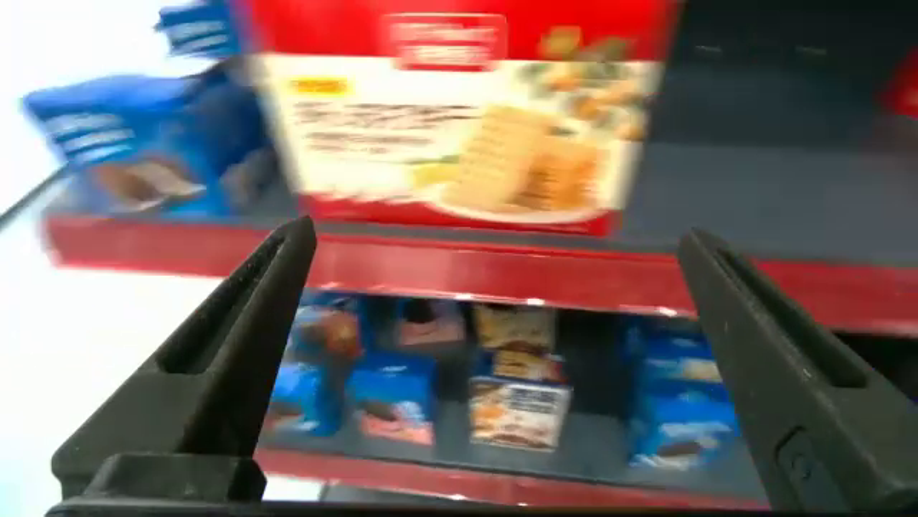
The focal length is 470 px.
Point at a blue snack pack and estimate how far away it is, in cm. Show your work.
Position in the image: (390, 385)
Edges: (350, 396), (433, 399)
Size in the image = sqrt((433 - 350)^2 + (399 - 396)^2) = 83 px
Physical size ≈ 10.5 cm
Distance = focal length * physical size / size in the image = 470 * 10.5 / 83 = 59.5 cm
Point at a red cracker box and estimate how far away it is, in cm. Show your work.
Position in the image: (456, 105)
Edges: (273, 117), (646, 117)
Size in the image = 646 - 273 = 373 px
Physical size ≈ 20.9 cm
Distance = focal length * physical size / size in the image = 470 * 20.9 / 373 = 26.3 cm
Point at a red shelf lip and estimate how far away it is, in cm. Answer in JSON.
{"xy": [858, 296], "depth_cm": 29.7}
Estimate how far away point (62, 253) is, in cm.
35.0
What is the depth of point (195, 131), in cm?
28.6
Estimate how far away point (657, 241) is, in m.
0.310
